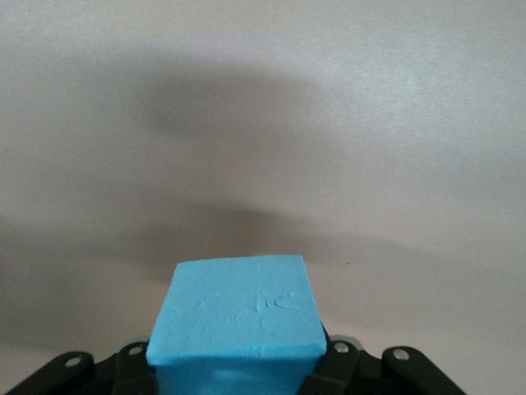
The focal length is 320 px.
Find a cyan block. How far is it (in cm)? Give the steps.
Position in the image: (238, 329)
Edge pixels: (155, 325), (320, 325)
Apparent size = 320 - 155 = 165 px
Physical size ≈ 5.9 cm
Distance from the camera = focal length * physical size / apparent size = 320 * 5.9 / 165 = 11.4 cm
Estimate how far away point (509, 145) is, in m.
0.194
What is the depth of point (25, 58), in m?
0.200
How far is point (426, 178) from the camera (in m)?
0.204
